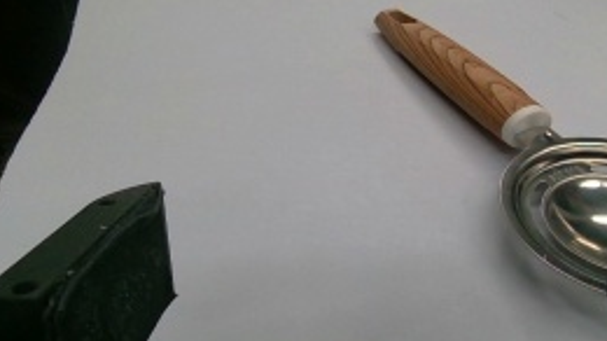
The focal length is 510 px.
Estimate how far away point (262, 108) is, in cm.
22.7
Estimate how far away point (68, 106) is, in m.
0.232
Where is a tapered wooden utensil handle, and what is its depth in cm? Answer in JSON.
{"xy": [491, 99], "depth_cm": 19.4}
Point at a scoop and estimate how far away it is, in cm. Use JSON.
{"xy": [570, 176], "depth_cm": 16.7}
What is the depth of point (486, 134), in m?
0.207
